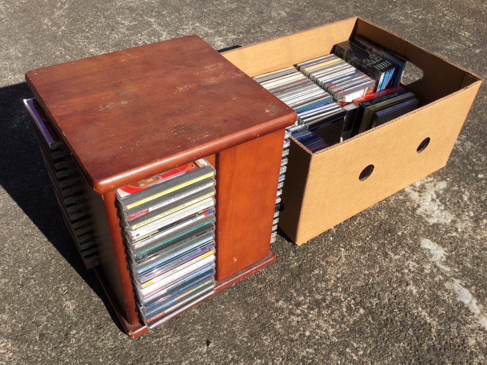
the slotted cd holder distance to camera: 84 centimetres.
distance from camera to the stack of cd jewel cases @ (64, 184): 95 centimetres.
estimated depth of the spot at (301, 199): 105 centimetres.
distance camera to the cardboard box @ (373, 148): 107 centimetres.
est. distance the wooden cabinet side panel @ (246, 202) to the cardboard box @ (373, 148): 25 centimetres.
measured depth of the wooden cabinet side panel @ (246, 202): 97 centimetres.
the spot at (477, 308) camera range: 105 centimetres.
